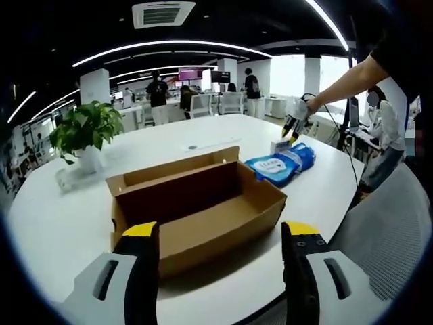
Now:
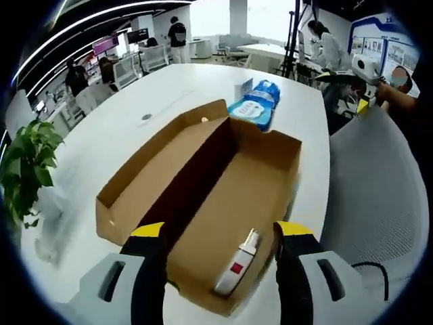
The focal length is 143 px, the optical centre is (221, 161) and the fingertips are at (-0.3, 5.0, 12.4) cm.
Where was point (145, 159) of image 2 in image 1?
[170, 171]
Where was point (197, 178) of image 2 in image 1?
[191, 194]
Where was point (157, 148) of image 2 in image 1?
[183, 169]
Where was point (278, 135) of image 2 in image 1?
[267, 184]
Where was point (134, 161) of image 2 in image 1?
[161, 168]
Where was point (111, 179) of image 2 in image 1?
[140, 170]
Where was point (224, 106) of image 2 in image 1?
[237, 152]
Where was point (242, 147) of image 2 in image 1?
[243, 191]
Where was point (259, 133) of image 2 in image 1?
[253, 180]
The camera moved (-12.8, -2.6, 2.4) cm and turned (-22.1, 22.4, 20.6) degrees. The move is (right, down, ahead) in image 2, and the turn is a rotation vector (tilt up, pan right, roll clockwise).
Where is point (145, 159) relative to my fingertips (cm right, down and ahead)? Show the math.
Same point in image 1: (170, 171)
Lens distortion: too large to triangulate
Depth by eye ≈ 29.6 cm
Right of the camera ≈ -17.6 cm
Down from the camera ≈ -0.4 cm
From the fingertips = (right, down, depth) - fingertips = (-17.6, -0.4, 29.6) - (-0.3, 5.0, 12.4) = (-17.3, -5.4, 17.2) cm
Between the fingers? no
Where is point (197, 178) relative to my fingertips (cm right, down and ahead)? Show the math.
Same point in image 1: (191, 194)
Lens distortion: small
Corrected for the turn = (191, 194) rotated by (22.1, -22.4, -20.6) degrees = (132, 160)
Disparity in x = 132 - 197 = -65 px
Pixels from centre = 132 - 221 = -89 px
Depth = (focal length * move right - pixels from centre * move ahead) / disparity = (143 * (-12.8) - (-89) * 2.4) / (-65) = (-1830.4 - (-213.6)) / (-65) = -1616.8 / (-65) = 24.9 cm
Right of the camera = (x - centre x) * depth / focal length = (197 - 221) * 24.9 / 143 = -4.2 cm
Down from the camera = (y - centre y) * depth / focal length = (178 - 161) * 24.9 / 143 = 3.0 cm
From the fingertips = (right, down, depth) - fingertips = (-4.2, 3.0, 24.9) - (-0.3, 5.0, 12.4) = (-3.9, -2.0, 12.5) cm
Between the fingers? no
